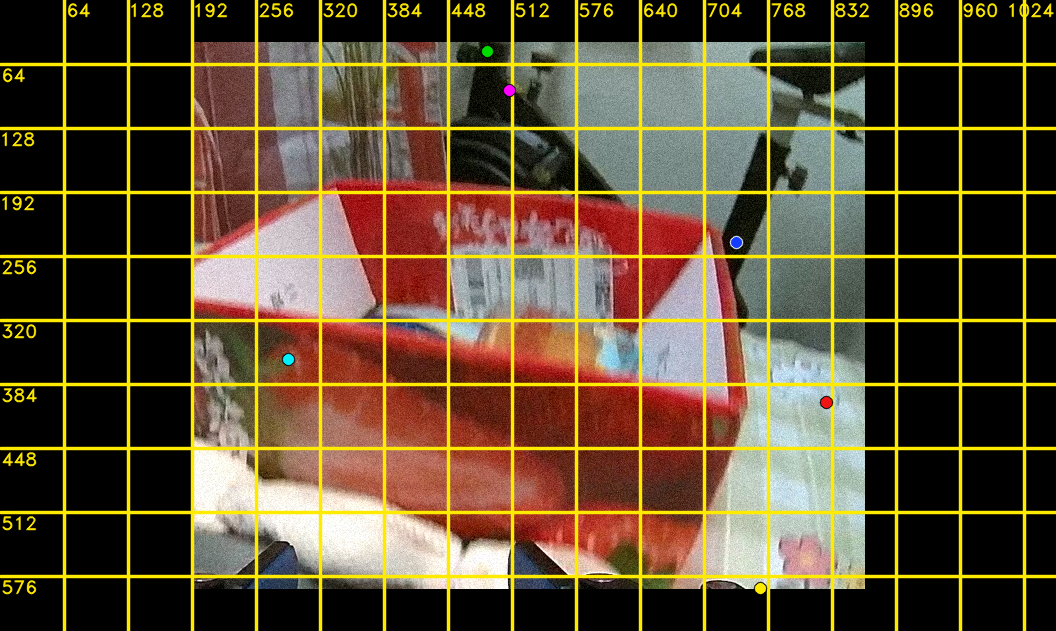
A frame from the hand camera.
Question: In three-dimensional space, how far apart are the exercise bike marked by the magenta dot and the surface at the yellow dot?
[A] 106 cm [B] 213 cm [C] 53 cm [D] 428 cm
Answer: [A] 106 cm

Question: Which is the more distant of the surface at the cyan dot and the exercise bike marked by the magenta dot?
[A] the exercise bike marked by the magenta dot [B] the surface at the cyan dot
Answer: [A] the exercise bike marked by the magenta dot

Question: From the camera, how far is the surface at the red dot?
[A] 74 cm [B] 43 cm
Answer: [B] 43 cm

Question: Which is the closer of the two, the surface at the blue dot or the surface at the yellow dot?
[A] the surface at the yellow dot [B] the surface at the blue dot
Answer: [A] the surface at the yellow dot

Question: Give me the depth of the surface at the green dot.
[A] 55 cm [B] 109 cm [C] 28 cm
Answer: [B] 109 cm

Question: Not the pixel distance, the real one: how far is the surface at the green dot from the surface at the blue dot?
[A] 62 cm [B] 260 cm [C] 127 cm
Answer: [A] 62 cm

